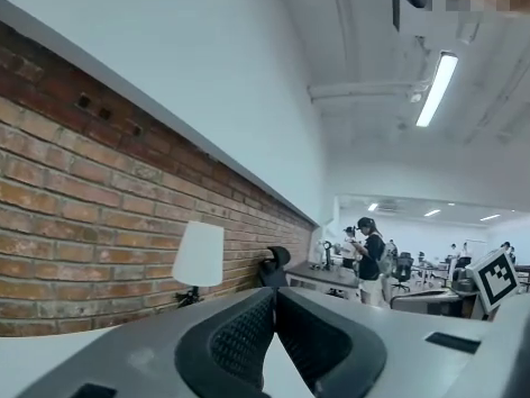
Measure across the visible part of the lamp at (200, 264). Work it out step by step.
Real size ≈ 14.0 cm
Edges: (174, 263), (222, 265)
Size in the image = √((222 - 174)² + (265 - 263)²) = 48 px
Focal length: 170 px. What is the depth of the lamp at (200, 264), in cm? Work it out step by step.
Depth = focal length × real size / size in the image = 170 × 14.0 / 48 = 49.6 cm
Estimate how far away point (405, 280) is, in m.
3.89
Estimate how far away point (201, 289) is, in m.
0.76
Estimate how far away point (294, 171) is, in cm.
149.2
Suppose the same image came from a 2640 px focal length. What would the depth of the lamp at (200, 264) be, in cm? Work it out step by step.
Depth = focal length × real size / size in the image = 2640 × 14.0 / 48 = 770.0 cm
